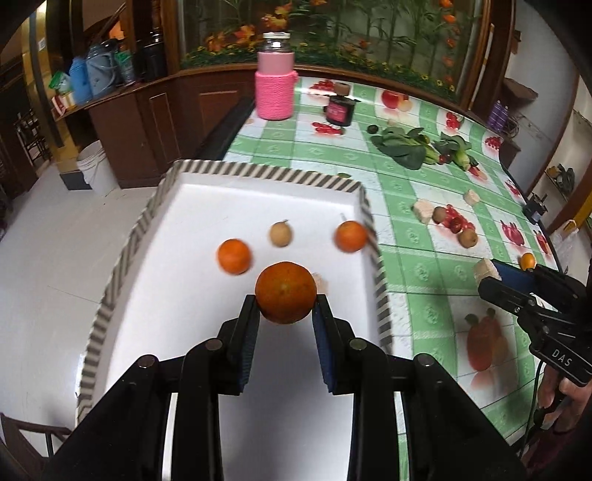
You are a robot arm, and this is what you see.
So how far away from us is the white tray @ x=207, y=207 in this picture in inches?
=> 9.7 in
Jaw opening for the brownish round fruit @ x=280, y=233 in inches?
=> 0.9 in
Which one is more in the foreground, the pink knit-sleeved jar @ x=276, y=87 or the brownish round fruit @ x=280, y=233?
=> The brownish round fruit
